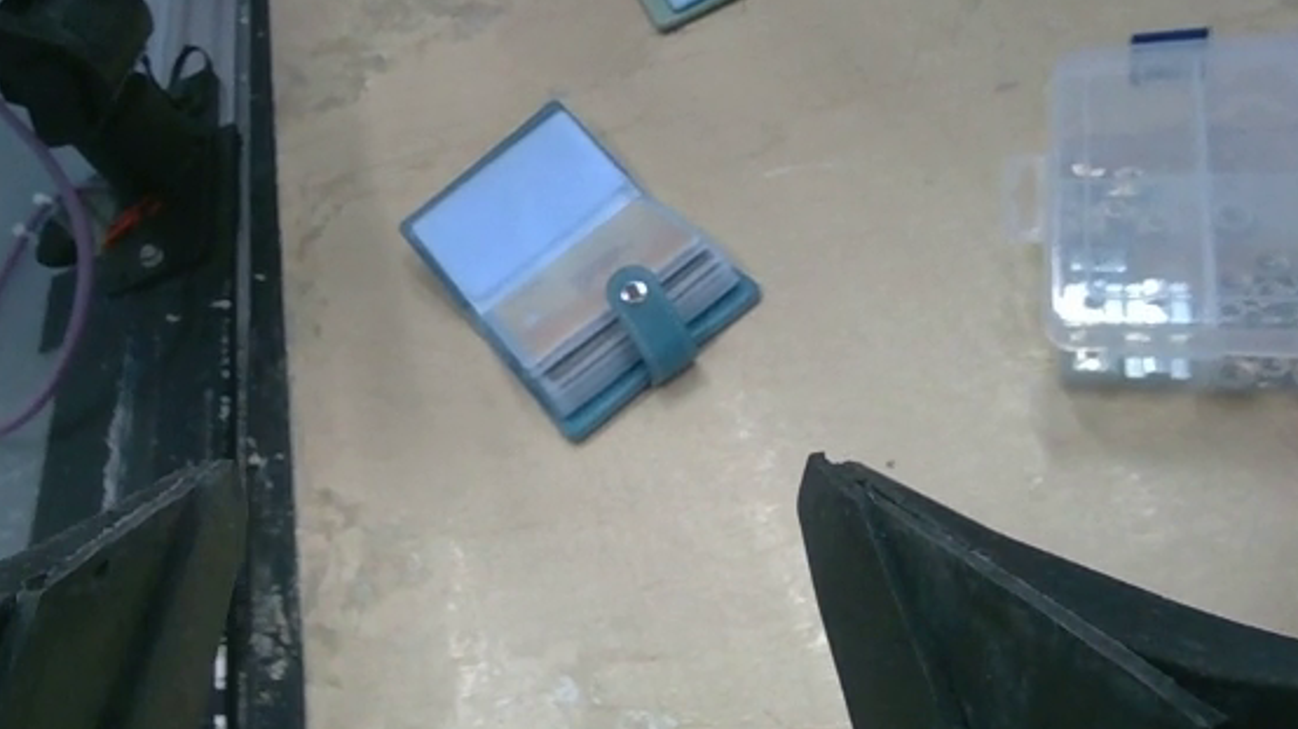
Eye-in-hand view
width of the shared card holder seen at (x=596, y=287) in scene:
101 mm.
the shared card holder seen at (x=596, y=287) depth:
448 mm.
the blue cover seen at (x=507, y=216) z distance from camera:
495 mm.
